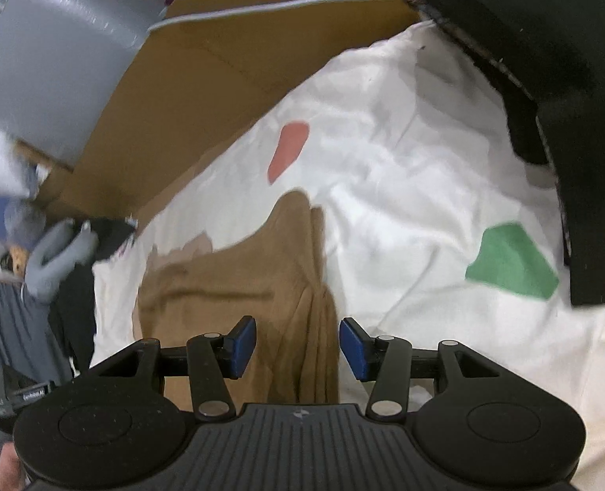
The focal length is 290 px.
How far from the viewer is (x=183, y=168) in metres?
0.557

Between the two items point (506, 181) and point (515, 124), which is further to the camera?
point (506, 181)

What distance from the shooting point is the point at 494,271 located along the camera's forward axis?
0.430 feet

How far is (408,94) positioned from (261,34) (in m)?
0.208

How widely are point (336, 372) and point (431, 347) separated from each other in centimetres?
5.3

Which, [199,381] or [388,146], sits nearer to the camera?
[199,381]

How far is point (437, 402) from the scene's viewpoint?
55mm

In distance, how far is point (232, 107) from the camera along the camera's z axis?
41.1cm

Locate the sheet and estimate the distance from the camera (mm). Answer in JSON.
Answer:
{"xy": [405, 208], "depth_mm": 183}

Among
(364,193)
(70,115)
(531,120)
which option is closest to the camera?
(531,120)

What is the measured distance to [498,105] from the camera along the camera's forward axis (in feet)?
0.494

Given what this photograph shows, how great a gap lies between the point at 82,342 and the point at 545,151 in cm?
80.0

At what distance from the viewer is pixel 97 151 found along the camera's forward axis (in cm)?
50.5

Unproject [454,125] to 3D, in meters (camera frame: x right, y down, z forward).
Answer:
(0.108, -0.086, 0.175)

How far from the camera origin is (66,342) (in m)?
0.545

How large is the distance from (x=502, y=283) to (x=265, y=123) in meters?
0.331

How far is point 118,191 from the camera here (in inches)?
25.49

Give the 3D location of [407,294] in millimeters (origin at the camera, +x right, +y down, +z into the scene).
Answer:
(60, 28, 161)
